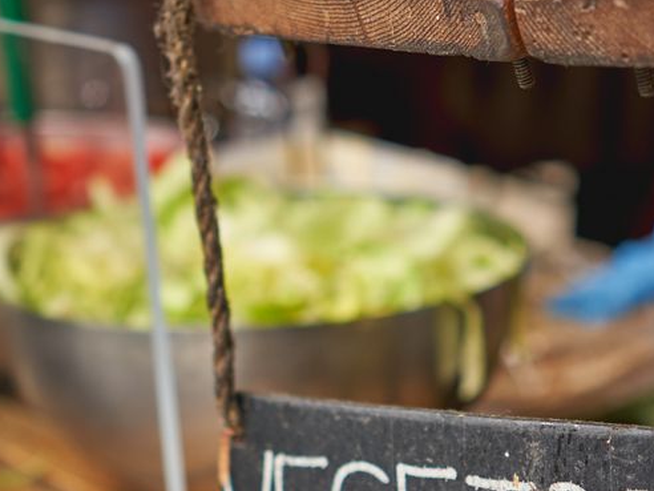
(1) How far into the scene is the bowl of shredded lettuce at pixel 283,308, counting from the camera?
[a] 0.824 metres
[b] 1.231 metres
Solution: b
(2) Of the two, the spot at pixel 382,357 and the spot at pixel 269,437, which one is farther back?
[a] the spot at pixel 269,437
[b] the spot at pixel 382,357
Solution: b
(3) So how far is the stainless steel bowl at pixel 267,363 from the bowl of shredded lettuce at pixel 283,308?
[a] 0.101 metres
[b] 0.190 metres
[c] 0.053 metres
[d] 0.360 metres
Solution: c
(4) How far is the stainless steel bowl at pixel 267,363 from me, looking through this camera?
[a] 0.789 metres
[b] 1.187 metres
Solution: b
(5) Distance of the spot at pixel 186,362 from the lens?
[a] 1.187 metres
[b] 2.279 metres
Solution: a
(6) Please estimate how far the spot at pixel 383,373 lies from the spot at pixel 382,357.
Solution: 0.010 metres.
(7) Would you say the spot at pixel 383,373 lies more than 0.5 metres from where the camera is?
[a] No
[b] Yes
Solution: b
